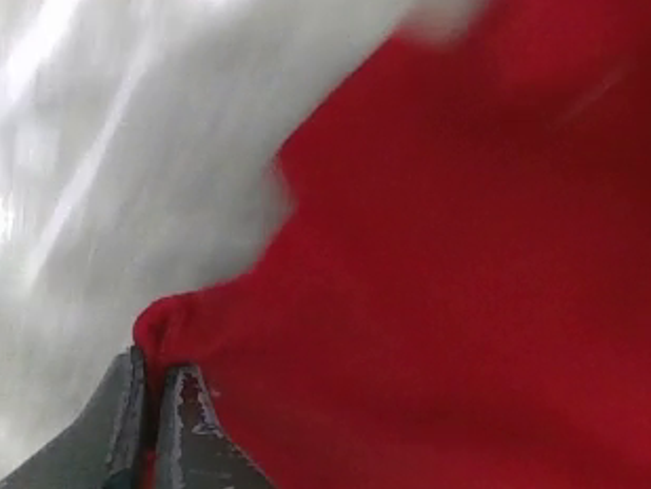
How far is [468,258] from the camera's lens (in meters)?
0.19

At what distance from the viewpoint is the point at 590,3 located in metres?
0.18

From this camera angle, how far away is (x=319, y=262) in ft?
0.60

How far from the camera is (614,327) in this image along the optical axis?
0.20 metres

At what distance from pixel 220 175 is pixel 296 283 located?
0.094ft

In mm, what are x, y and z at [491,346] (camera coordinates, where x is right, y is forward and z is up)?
(37, 194, -23)

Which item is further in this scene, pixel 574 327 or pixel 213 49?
pixel 574 327

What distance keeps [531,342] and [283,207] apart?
0.07 meters

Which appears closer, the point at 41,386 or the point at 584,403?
the point at 41,386

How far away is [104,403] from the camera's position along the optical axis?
0.11m

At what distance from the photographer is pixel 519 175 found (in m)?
0.19

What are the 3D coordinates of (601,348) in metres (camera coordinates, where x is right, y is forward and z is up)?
(0.063, 0.200, -0.024)

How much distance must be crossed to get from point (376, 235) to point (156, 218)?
0.05 meters

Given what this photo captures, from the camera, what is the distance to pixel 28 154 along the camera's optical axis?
0.17 meters

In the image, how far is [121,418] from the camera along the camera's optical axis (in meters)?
0.11

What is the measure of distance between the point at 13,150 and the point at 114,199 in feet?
0.08

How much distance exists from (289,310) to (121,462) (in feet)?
0.31

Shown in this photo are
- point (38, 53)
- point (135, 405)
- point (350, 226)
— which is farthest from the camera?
point (350, 226)

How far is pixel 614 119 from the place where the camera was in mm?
189

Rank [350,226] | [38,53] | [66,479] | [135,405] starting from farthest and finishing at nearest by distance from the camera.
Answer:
1. [350,226]
2. [38,53]
3. [135,405]
4. [66,479]

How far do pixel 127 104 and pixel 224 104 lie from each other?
0.80 inches

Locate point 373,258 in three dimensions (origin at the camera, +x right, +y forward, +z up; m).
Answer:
(0.010, 0.185, -0.003)
